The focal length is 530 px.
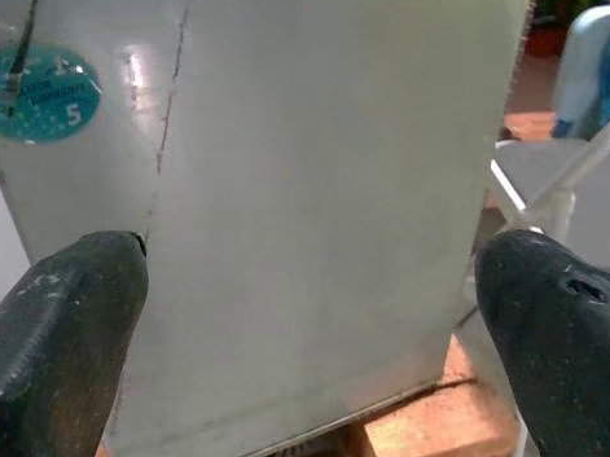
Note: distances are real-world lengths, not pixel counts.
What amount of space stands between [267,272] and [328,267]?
0.236 feet

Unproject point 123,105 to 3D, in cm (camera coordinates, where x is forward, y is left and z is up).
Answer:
(38.6, 13.5, 9.1)

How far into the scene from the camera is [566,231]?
695 millimetres

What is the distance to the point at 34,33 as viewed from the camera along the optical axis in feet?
1.105

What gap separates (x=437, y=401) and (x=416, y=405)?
1.25 inches

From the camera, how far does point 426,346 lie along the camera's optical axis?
75.1cm

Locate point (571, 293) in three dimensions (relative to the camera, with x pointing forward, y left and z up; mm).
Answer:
(77, -38, -9)

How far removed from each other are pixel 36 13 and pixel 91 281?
328mm

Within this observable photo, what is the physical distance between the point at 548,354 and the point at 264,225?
0.428 metres

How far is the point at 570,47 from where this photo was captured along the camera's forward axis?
2.781ft

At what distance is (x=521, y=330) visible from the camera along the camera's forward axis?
3.52 inches

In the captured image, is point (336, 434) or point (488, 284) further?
point (336, 434)

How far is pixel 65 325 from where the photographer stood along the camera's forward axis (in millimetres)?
66

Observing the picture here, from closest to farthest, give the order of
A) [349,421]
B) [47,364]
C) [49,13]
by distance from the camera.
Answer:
1. [47,364]
2. [49,13]
3. [349,421]

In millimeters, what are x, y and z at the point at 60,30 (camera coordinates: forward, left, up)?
(343, 163, 132)

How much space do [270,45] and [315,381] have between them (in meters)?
0.434

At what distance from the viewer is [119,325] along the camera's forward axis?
0.277 ft

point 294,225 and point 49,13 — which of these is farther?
point 294,225

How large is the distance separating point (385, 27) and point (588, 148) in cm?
30.3

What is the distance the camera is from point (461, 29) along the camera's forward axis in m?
0.486

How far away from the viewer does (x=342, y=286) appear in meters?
0.597

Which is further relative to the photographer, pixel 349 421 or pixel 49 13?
pixel 349 421

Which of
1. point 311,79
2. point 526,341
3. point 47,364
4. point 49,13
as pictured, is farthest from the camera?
point 311,79
